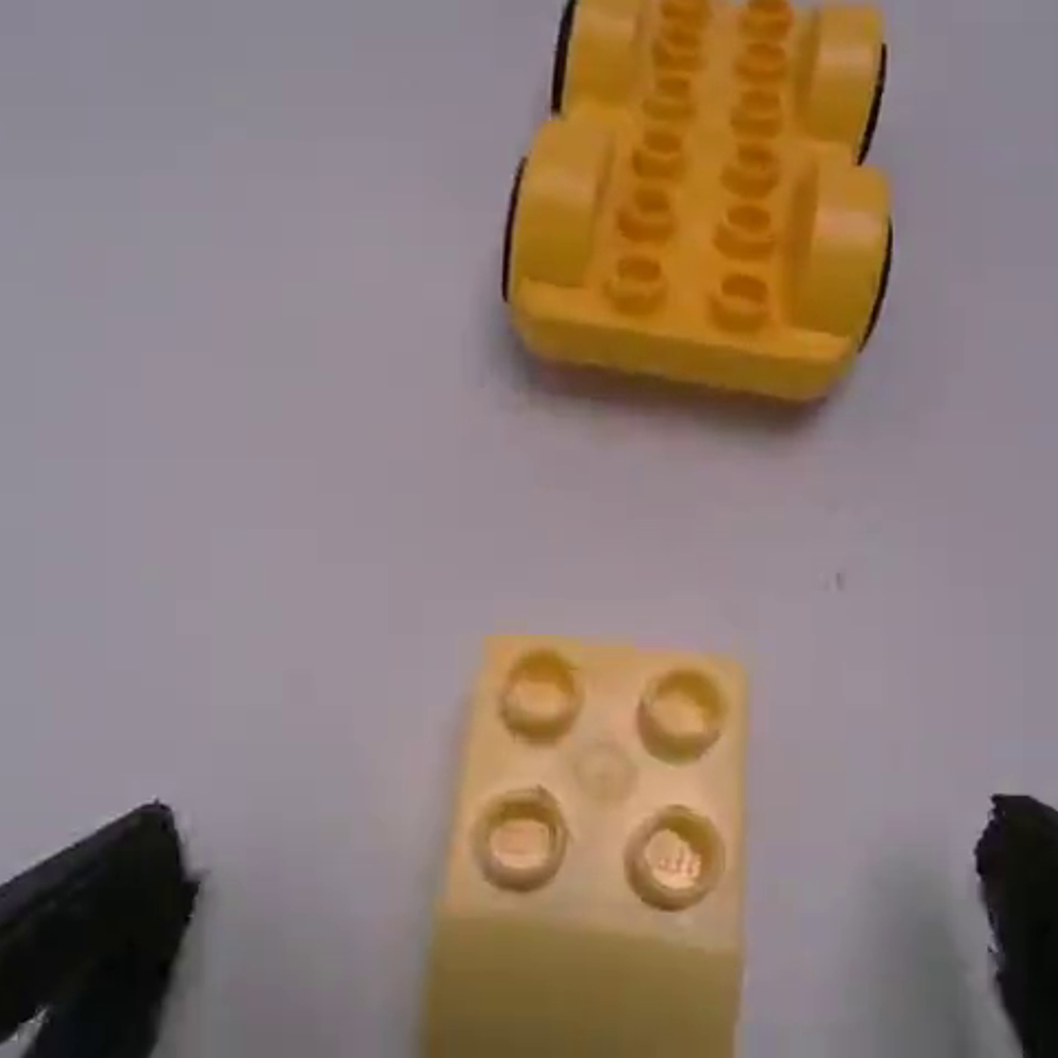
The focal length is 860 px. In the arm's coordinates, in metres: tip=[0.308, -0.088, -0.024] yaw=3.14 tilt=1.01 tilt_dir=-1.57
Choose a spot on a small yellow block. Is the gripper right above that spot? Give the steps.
Small yellow block: pixel (598, 873)
Where the gripper would land: (587, 849)
Offset right in the picture ≈ 0.001 m
Offset up in the picture ≈ -0.004 m
Picture right, in the arm's axes = (cos(yaw), sin(yaw)) = (cos(3.14), sin(3.14)) = (-1.000, 0.002)
Picture up, in the arm's axes = (-sin(yaw), cos(yaw)) = (-0.002, -1.000)
Move = offset right × picture right + offset up × picture up = 0.001 × (-1.000, 0.002) + (-0.004) × (-0.002, -1.000) = (-0.001, 0.004) m
Goal = tip + move = (0.308, -0.088) + (-0.001, 0.004) = (0.307, -0.084) m
Distance to move = √((-0.001)² + 0.004²) = 0.004 m
Lined up (within 0.02 m)? 0.004 < 0.02, so yes
